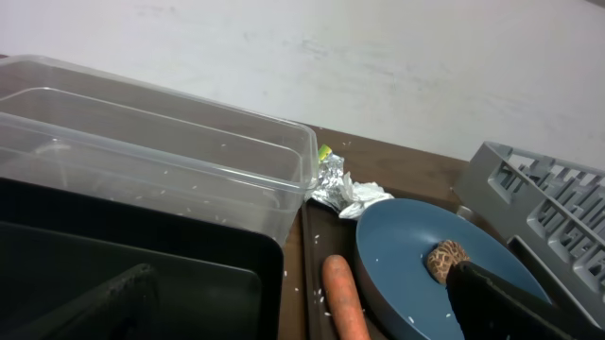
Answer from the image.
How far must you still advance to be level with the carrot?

Something like 11.9 centimeters.

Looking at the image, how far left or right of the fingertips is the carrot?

I'd say 3.5 centimeters right.

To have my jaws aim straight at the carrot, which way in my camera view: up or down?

Camera frame says down.

